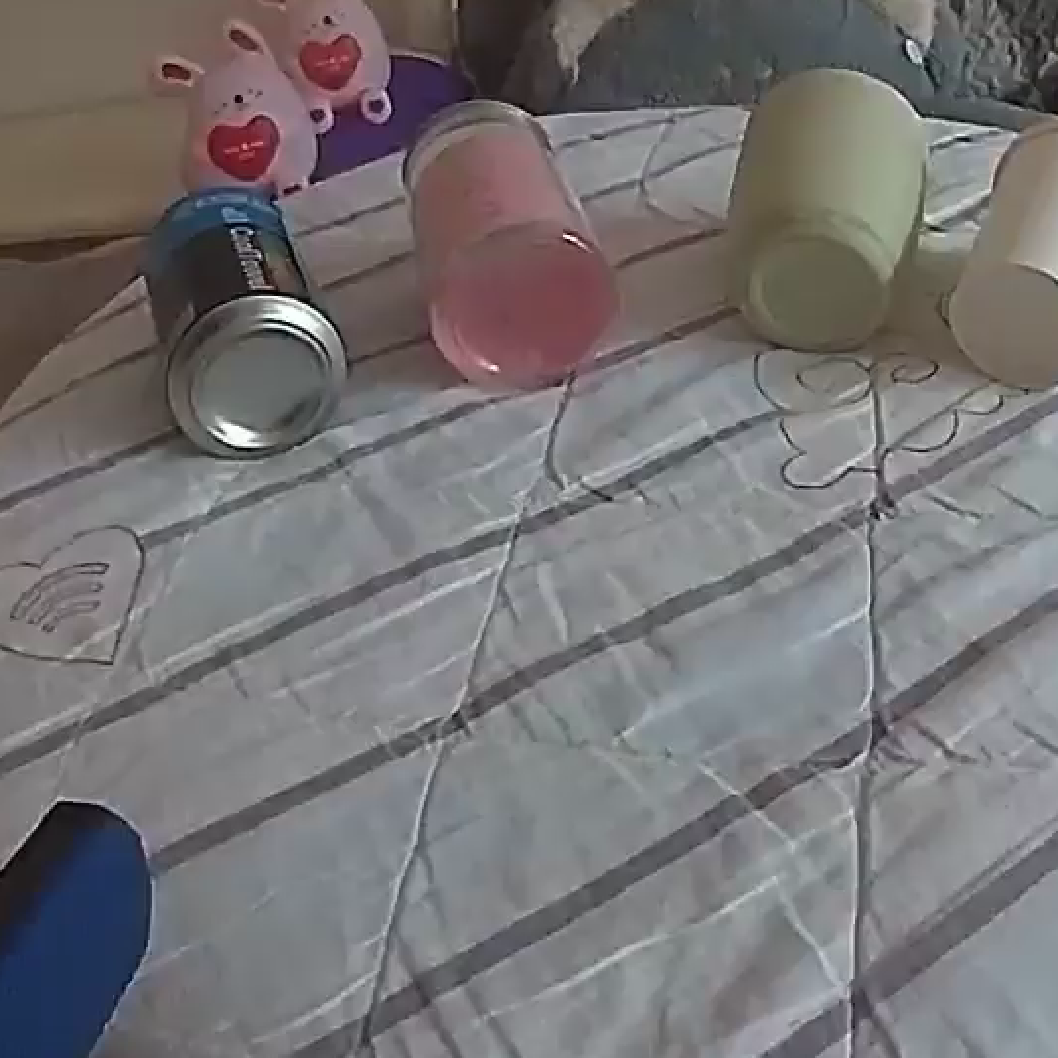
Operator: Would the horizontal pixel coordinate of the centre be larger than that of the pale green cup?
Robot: No
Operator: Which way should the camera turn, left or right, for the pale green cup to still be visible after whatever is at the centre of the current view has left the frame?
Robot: Right
